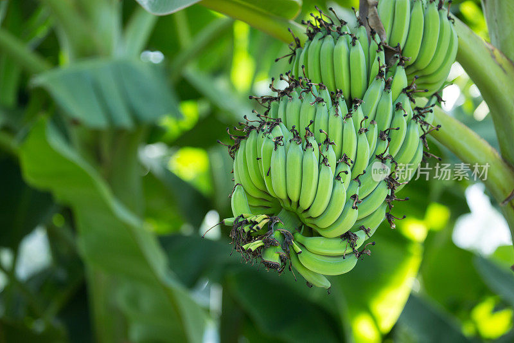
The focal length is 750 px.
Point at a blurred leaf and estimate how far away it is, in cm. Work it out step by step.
Location: (110, 92)
Opposite edges: (32, 82), (176, 100)
Size in pixels = sqrt((176 - 32)^2 + (100 - 82)^2) = 145 px
Physical size ≈ 44.6 cm
Distance = focal length * physical size / size in pixels = 750 * 44.6 / 145 = 230.7 cm
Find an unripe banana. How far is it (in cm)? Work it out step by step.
Location: (331, 244)
Opposite edges: (297, 241), (362, 244)
Size in pixels = sqrt((362 - 297)^2 + (244 - 241)^2) = 65 px
Physical size ≈ 11.0 cm
Distance = focal length * physical size / size in pixels = 750 * 11.0 / 65 = 126.9 cm
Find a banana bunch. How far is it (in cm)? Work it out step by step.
Location: (322, 174)
Opposite edges: (247, 259), (397, 87)
Size in pixels = sqrt((397 - 247)^2 + (259 - 87)^2) = 228 px
Physical size ≈ 39.5 cm
Distance = focal length * physical size / size in pixels = 750 * 39.5 / 228 = 129.9 cm
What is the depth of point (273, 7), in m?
1.542
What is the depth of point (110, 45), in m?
2.550
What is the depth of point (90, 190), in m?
2.021
